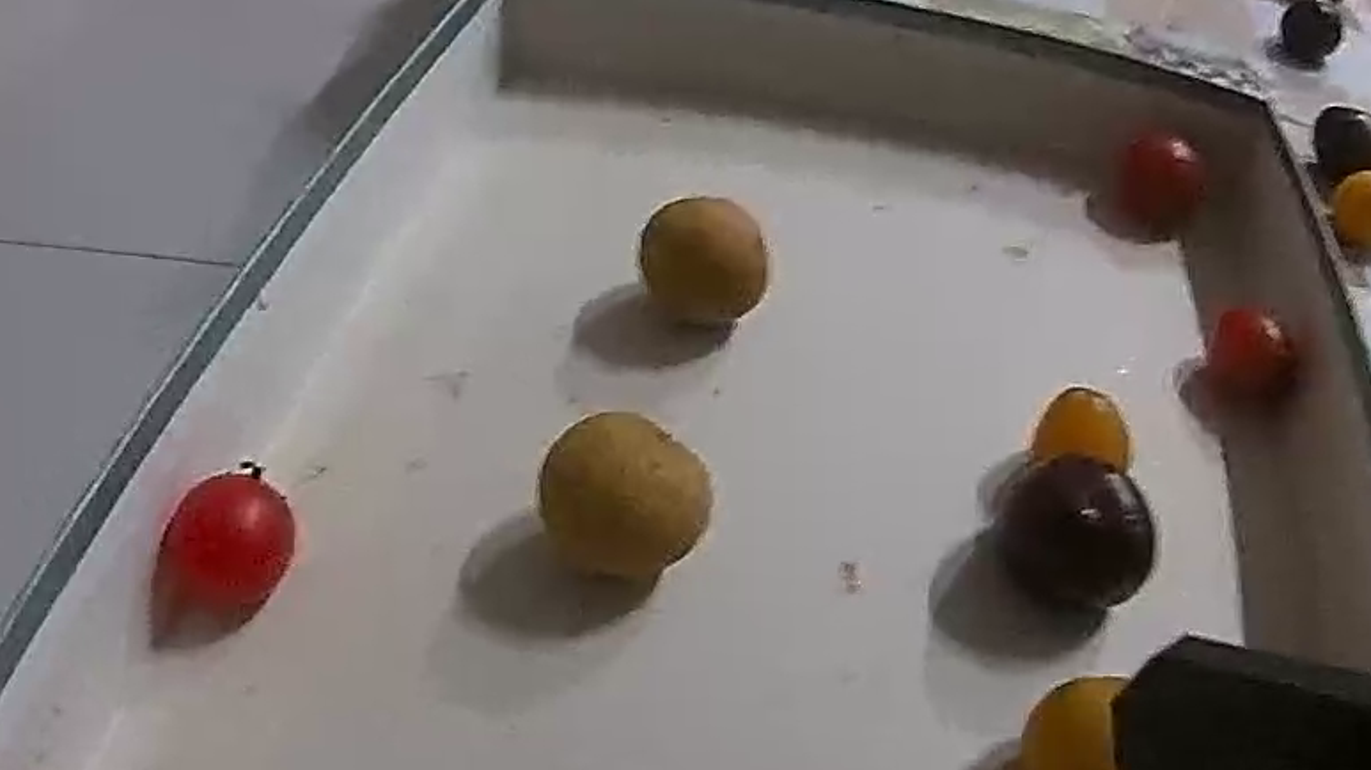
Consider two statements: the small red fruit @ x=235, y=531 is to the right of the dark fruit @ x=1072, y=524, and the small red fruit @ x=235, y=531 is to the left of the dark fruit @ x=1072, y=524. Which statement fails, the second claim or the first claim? the first claim
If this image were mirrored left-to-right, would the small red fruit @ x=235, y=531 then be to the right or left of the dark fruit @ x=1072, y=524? right
